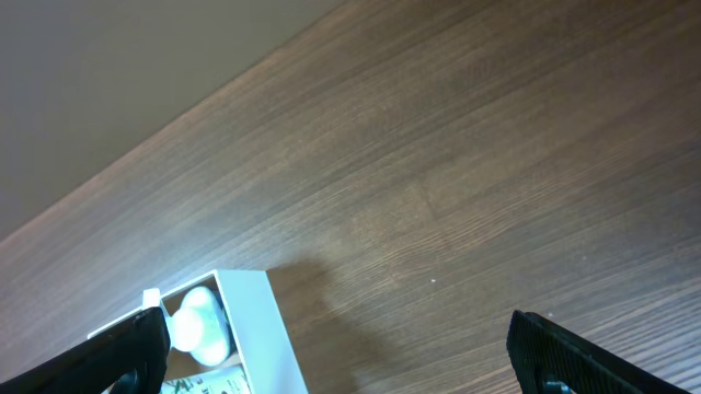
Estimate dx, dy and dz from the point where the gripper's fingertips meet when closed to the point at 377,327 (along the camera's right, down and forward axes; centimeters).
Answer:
(3.5, 11.7, 31.1)

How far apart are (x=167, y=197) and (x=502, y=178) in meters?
0.469

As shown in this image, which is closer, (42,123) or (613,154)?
(613,154)

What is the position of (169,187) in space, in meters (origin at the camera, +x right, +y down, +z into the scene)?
(-0.271, -0.012, 0.539)

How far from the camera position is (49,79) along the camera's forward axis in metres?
0.420

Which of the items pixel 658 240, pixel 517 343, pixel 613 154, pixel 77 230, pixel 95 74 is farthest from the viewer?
pixel 77 230

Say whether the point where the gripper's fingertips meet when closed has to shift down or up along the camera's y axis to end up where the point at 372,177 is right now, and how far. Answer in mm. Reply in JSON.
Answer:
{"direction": "up", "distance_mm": 57}

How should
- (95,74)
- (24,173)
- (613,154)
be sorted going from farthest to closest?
(24,173), (95,74), (613,154)

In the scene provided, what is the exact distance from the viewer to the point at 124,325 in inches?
3.01

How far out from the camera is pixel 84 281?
0.550 m

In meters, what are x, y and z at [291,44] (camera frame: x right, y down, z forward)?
(-0.082, -0.225, 0.527)

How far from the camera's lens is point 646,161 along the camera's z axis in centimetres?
36.1

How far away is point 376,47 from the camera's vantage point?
48.4 cm

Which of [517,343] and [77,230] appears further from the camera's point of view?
[77,230]

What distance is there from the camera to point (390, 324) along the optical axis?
40.3 cm

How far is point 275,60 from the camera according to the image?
530 millimetres

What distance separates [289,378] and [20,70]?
460 mm

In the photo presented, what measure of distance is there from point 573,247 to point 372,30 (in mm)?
368

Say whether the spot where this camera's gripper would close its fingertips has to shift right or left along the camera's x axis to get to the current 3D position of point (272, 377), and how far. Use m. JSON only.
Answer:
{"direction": "left", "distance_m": 0.077}

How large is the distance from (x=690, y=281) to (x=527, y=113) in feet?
0.733

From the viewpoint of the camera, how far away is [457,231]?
40.2cm

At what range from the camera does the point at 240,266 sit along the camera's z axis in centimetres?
47.5

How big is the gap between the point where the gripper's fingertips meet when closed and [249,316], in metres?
0.315

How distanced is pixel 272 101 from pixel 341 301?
29.7 centimetres

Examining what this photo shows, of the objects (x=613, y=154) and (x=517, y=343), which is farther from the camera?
(x=613, y=154)

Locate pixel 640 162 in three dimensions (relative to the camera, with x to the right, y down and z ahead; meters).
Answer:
(0.302, -0.034, 0.363)

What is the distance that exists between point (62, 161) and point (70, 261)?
161 millimetres
